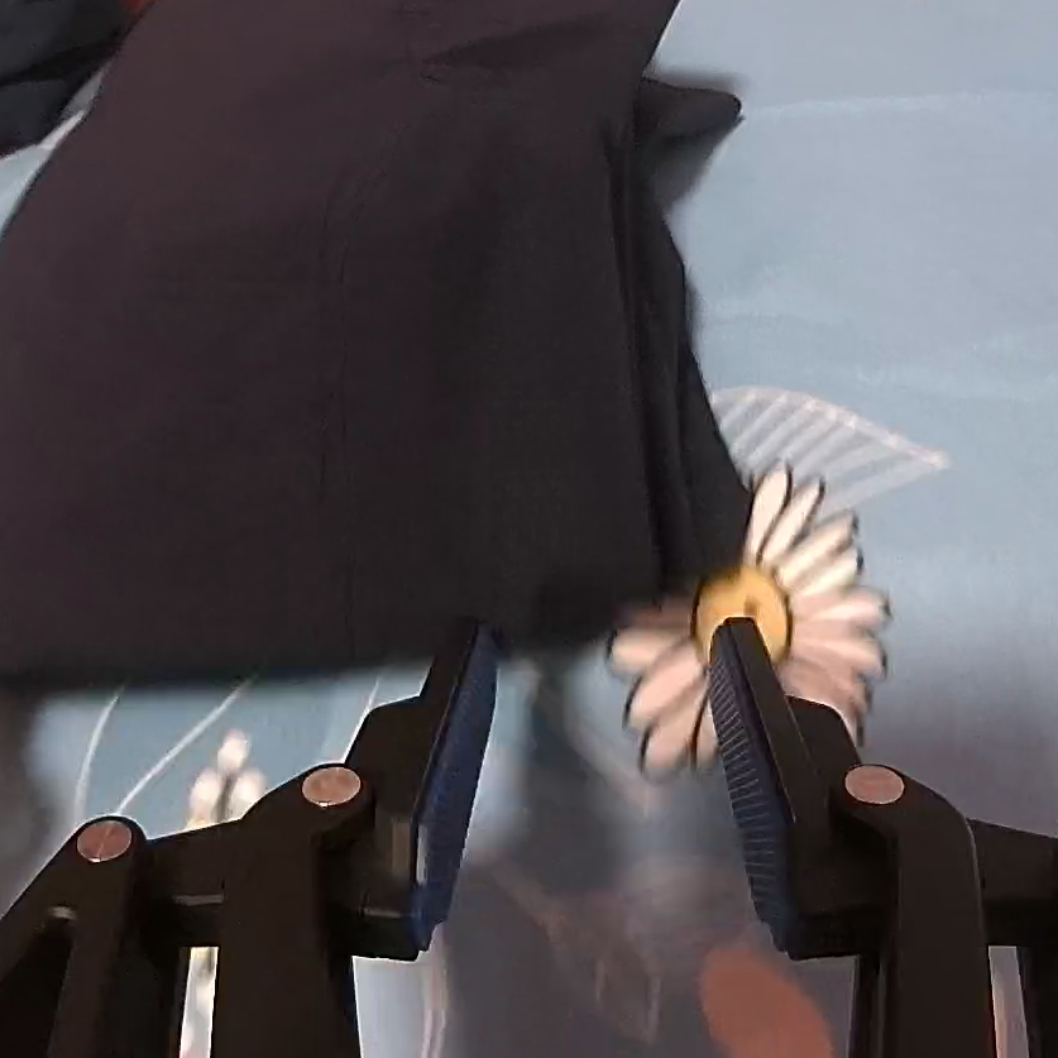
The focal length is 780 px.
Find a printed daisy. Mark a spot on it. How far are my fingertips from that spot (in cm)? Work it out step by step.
Where the fingertips would meet: at (617, 653), depth ~ 12.9 cm
Printed daisy: at (798, 587), depth ~ 13.2 cm
Forward = object depth - fingertip depth = 13.2 - 12.9 = 0.3 cm
Right of the fingertips ~ 3.2 cm
Down from the fingertips ~ -1.1 cm
Distance = sqrt(forward**2 + right**2 + down**2) = sqrt(0.3**2 + 3.2**2 + (-1.1)**2) = 3.4 cm
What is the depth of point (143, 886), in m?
0.061
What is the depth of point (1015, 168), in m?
0.183
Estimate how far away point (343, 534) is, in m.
0.138
